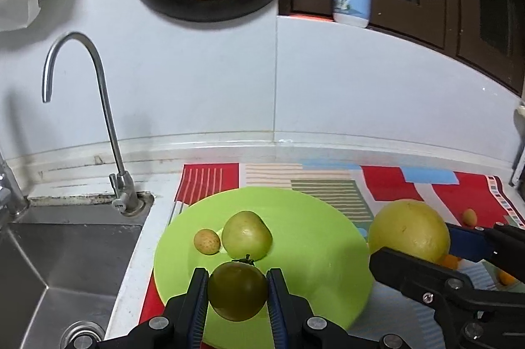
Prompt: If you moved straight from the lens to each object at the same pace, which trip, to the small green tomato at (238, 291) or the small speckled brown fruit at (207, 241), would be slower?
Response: The small speckled brown fruit.

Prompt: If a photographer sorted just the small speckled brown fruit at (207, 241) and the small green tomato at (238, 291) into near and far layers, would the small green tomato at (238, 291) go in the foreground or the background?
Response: The foreground.

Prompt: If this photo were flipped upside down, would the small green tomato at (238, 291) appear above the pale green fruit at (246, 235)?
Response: Yes.

